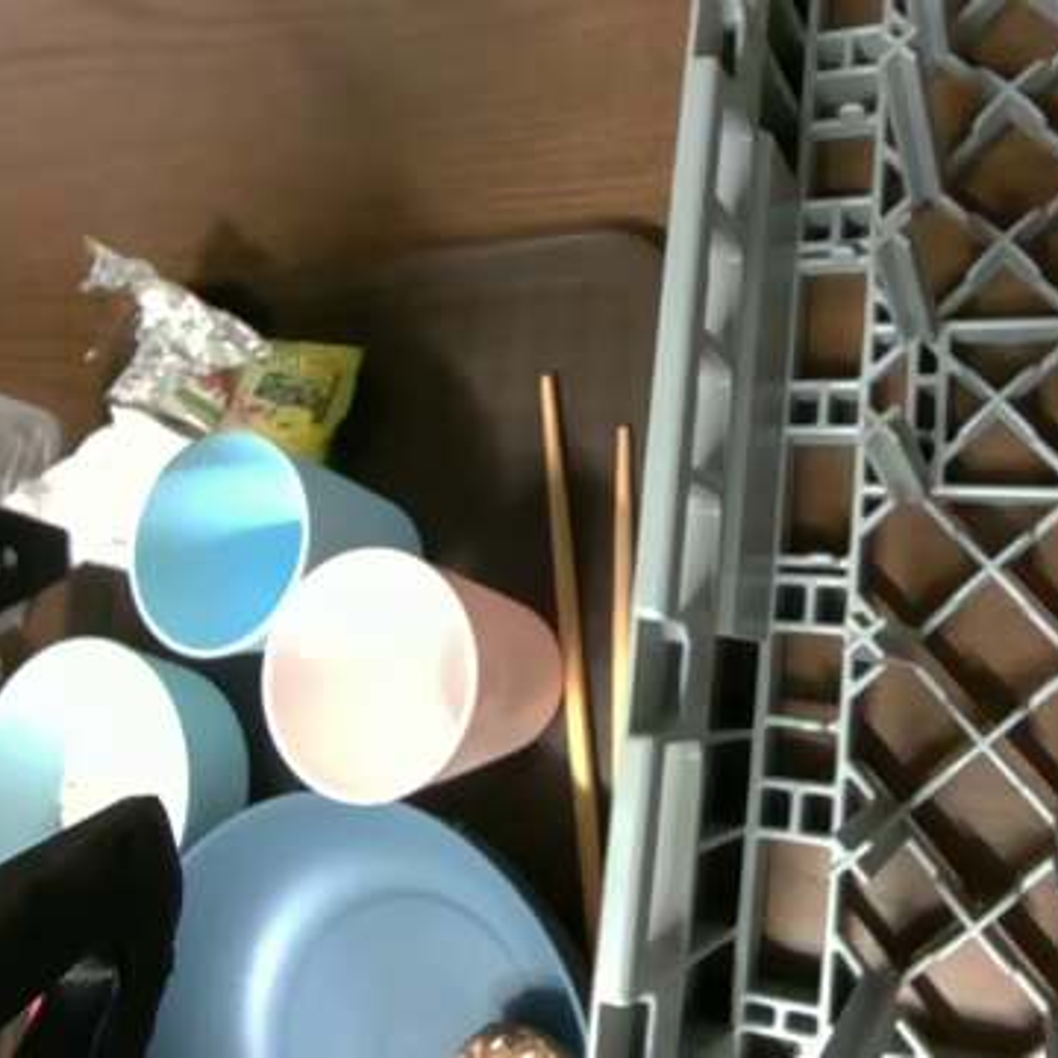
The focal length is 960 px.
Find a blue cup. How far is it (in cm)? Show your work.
Position in the image: (248, 512)
Edge pixels: (135, 600), (342, 476)
Size in pixels = √((342 − 135)² + (600 − 476)²) = 241 px
Actual size ≈ 8.2 cm
Depth = focal length × actual size / size in pixels = 960 × 8.2 / 241 = 32.7 cm
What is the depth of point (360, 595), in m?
0.306
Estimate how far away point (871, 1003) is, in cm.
27.4
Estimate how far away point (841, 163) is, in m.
0.346
